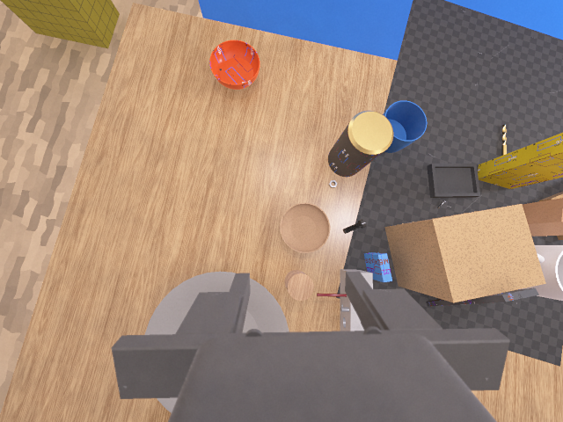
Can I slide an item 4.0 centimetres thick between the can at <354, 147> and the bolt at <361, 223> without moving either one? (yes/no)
Yes
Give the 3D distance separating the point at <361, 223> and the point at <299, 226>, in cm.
Around 11.0 centimetres
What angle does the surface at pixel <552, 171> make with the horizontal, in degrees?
Around 90 degrees
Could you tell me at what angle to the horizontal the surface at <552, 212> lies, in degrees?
Around 90 degrees
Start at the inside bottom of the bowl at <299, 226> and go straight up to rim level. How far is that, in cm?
Around 2.1 centimetres
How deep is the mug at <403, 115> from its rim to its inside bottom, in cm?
Around 5.5 centimetres
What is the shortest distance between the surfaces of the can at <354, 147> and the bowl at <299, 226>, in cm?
Around 7.6 centimetres
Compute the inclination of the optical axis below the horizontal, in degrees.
Around 81 degrees
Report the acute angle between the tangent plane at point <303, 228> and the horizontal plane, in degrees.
Around 0 degrees
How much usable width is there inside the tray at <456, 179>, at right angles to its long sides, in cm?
Around 5.1 centimetres
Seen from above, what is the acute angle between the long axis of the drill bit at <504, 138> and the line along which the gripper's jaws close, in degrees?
Around 81 degrees
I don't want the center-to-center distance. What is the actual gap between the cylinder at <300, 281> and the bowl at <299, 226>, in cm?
Around 3.0 centimetres
